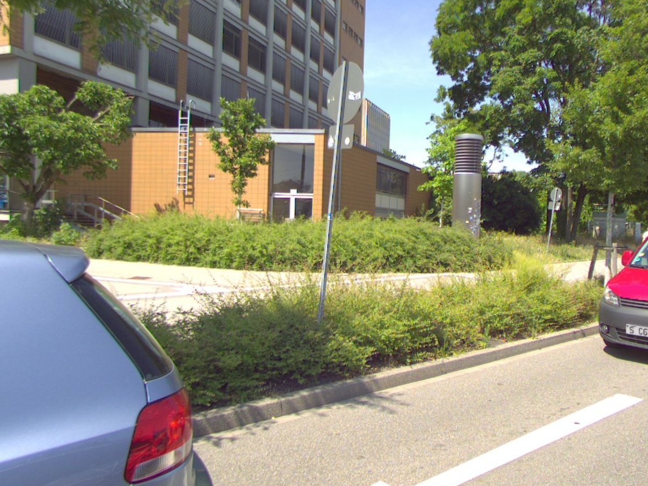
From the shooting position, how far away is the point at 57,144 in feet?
65.2

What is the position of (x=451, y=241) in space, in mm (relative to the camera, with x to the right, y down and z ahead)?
(3928, -40, 16072)

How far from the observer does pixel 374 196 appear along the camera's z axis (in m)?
27.8

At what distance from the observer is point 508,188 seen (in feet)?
129

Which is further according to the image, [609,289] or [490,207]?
[490,207]

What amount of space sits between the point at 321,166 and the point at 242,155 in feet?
20.0

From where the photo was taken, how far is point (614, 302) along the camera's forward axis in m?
6.45

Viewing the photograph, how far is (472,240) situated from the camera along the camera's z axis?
54.9ft

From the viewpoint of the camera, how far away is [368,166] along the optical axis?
26952 mm

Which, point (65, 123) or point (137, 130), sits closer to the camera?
point (65, 123)

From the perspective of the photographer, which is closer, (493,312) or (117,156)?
(493,312)

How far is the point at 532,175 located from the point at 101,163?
21999 mm

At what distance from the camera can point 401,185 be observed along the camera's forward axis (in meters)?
32.6

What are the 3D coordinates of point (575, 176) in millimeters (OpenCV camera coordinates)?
(5231, -1333, 10647)

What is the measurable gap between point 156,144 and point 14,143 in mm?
5722

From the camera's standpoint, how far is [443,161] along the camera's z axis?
69.3 ft

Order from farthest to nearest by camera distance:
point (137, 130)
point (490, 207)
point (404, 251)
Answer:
point (490, 207) → point (137, 130) → point (404, 251)

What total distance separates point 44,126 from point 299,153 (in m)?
11.1

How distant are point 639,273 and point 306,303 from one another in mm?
4257

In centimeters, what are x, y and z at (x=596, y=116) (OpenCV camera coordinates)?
(529, -236, 990)

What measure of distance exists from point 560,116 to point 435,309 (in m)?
6.06

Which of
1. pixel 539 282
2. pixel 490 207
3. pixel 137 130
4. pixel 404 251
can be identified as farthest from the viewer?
pixel 490 207

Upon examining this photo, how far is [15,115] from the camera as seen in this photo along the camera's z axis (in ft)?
67.2
